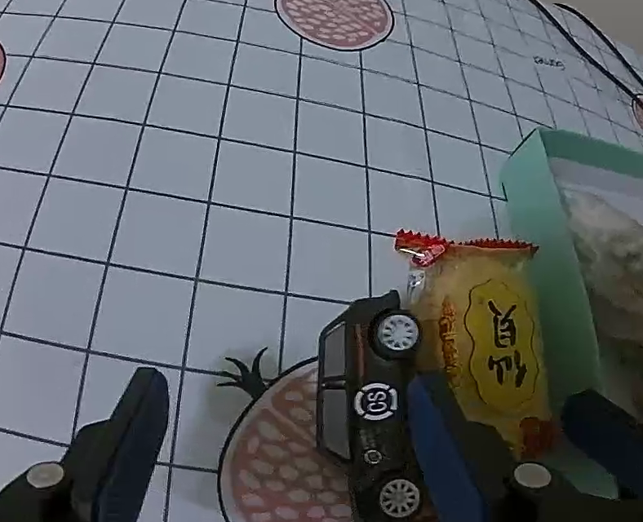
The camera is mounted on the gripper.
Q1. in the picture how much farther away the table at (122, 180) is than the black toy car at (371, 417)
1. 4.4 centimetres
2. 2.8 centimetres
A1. 1. 4.4 centimetres

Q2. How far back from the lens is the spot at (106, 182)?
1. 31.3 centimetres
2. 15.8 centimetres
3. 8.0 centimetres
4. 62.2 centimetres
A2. 2. 15.8 centimetres

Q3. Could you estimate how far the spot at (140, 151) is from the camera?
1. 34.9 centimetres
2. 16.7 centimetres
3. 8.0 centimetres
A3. 2. 16.7 centimetres

